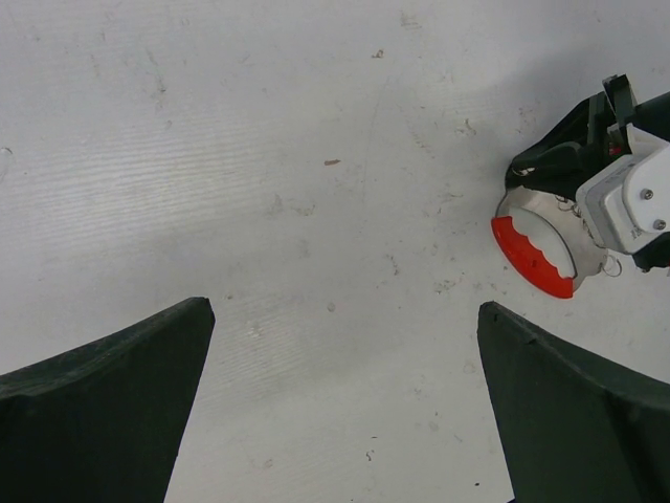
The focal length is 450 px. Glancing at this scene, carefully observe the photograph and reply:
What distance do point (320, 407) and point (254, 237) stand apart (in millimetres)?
142

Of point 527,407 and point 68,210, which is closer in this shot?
point 527,407

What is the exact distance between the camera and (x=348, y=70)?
343mm

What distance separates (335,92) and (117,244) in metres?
0.186

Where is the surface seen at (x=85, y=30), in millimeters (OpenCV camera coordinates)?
(-154, -136, 287)

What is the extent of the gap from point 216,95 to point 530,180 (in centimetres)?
25.8

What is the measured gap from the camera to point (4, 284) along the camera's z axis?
11.13 inches

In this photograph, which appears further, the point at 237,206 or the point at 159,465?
the point at 237,206

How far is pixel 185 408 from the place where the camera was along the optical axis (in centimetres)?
13.1

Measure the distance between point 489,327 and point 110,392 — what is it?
9.9cm

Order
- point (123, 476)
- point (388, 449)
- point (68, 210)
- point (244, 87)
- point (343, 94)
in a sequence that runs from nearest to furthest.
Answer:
point (123, 476), point (68, 210), point (244, 87), point (343, 94), point (388, 449)

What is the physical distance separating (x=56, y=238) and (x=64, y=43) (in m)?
0.119

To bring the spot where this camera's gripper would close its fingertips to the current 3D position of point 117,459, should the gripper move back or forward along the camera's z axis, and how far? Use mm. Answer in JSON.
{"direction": "back", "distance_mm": 54}

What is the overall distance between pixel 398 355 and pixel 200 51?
0.885 feet

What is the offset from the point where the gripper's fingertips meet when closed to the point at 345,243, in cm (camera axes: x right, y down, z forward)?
(0.6, -2.5, 20.2)

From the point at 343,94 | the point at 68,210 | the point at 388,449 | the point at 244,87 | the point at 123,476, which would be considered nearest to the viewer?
the point at 123,476

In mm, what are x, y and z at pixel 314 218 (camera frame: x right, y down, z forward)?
(-15, -25, 342)

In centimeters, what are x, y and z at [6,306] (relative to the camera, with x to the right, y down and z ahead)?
(-20.0, 3.4, 28.4)

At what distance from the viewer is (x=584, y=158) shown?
0.281 metres

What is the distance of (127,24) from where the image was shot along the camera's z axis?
294 millimetres

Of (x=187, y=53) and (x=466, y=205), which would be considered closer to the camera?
(x=187, y=53)

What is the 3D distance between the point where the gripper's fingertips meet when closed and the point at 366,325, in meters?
0.217

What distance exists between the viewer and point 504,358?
0.387 feet

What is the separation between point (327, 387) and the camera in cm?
35.4

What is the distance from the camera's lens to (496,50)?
383 mm

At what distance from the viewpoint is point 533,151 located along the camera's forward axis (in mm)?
362

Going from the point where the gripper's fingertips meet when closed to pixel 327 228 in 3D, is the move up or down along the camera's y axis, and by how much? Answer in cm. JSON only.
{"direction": "up", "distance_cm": 3.6}
